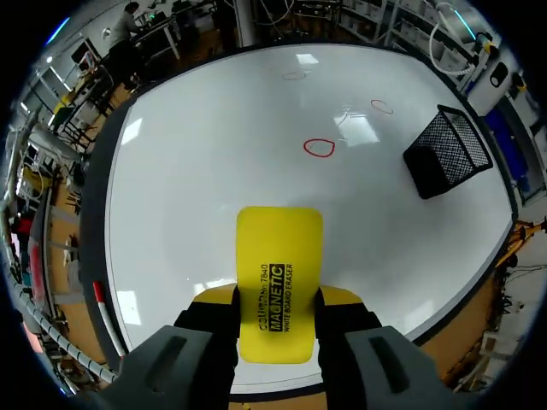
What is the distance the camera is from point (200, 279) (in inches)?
6.73

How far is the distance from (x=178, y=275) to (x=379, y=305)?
0.740 ft

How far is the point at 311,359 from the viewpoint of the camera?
5.41 inches

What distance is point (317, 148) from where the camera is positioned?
205 millimetres

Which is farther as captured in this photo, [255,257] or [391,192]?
[391,192]

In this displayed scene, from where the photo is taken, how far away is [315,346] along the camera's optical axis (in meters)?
0.143

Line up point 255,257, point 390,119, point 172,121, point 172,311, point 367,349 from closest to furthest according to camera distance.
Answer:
point 367,349 < point 255,257 < point 172,311 < point 390,119 < point 172,121

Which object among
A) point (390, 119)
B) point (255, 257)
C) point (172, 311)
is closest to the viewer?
point (255, 257)

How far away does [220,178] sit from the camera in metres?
0.202

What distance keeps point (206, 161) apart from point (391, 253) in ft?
0.805

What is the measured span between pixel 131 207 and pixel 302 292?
0.850 ft

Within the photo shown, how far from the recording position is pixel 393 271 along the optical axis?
15.9cm

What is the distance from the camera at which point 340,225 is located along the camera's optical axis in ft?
0.583

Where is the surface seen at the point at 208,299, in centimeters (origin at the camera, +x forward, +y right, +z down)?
(7.9, -3.6, 4.6)

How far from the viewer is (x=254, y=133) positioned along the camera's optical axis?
0.710ft

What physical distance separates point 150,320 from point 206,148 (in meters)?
0.244

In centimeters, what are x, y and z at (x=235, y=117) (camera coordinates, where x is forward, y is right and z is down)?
(22.8, -6.0, -13.0)

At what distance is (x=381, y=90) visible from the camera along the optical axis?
0.235 meters

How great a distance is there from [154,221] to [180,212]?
0.148 feet

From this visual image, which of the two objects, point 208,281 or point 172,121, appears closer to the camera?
point 208,281

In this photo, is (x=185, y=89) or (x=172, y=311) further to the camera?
(x=185, y=89)

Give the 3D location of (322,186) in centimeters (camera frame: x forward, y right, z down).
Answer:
(19.1, 4.9, -2.4)

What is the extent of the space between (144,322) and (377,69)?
61.1 cm
